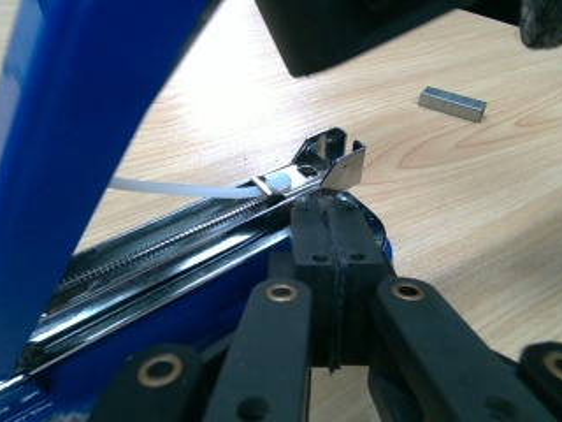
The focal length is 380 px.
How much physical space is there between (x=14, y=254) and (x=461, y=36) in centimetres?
37.5

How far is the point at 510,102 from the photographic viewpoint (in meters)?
0.234

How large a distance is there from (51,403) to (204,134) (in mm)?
147

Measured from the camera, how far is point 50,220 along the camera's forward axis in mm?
61

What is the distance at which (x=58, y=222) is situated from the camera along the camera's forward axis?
2.42 inches

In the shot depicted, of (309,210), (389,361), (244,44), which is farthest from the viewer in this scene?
(244,44)

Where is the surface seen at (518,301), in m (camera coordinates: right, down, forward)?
(0.078, 0.030, 0.123)

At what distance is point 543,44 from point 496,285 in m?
0.080

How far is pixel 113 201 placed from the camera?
0.158 m

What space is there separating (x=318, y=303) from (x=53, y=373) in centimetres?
5.4

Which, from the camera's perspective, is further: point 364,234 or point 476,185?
point 476,185

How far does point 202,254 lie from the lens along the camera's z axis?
91mm

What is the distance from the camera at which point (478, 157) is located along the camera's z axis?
0.187 meters

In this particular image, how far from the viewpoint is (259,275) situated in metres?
0.096

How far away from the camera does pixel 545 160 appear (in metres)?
0.185

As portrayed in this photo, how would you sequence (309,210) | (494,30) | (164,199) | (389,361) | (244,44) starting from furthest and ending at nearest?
(494,30) → (244,44) → (164,199) → (309,210) → (389,361)

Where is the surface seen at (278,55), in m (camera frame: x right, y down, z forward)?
(-0.002, -0.118, 0.288)

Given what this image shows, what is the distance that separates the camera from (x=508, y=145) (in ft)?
0.643

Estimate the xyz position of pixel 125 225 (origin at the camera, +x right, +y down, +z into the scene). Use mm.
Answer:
(-60, 6, 147)

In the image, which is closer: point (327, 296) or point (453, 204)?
point (327, 296)

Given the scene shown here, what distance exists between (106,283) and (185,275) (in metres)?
0.017

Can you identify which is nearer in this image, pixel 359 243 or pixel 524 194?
pixel 359 243

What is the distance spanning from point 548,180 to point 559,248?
4.7cm
